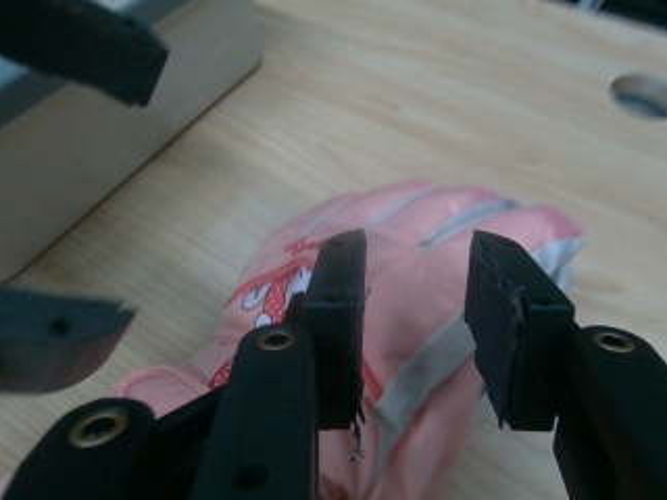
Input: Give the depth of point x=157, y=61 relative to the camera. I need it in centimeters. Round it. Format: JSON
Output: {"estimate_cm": 14}
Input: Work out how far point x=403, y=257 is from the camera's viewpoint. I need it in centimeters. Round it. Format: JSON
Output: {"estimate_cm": 13}
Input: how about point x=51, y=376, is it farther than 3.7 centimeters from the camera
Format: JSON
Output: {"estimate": true}
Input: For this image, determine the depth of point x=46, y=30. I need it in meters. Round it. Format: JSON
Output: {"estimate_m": 0.13}
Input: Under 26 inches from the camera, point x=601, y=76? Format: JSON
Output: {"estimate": true}
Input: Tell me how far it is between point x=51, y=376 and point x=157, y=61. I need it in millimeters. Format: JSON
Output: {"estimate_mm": 99}
